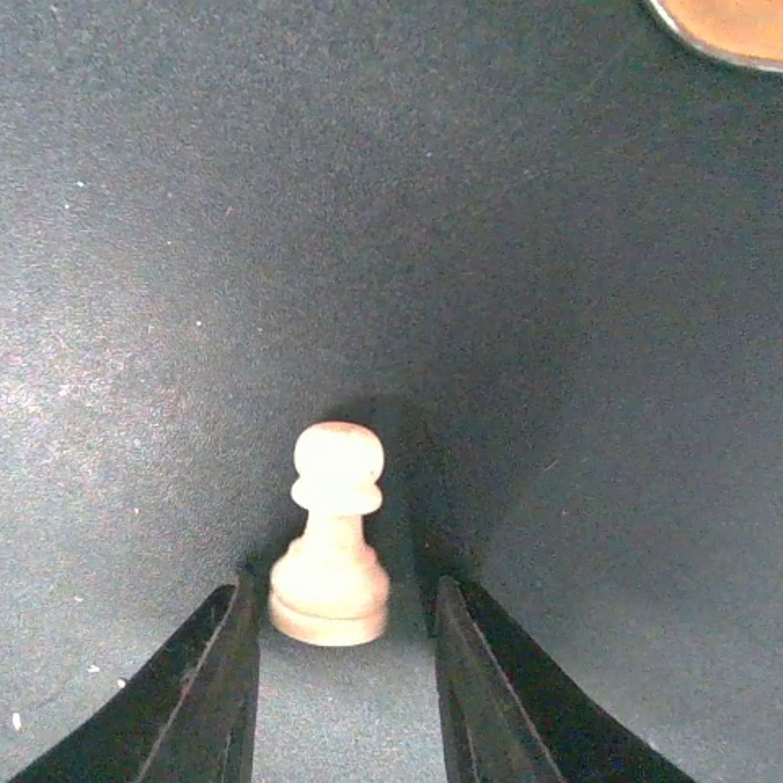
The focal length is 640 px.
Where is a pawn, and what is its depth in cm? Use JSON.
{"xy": [328, 586], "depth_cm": 8.5}
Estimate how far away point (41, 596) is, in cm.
10.0
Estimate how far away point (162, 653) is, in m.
0.07
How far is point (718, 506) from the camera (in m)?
0.09
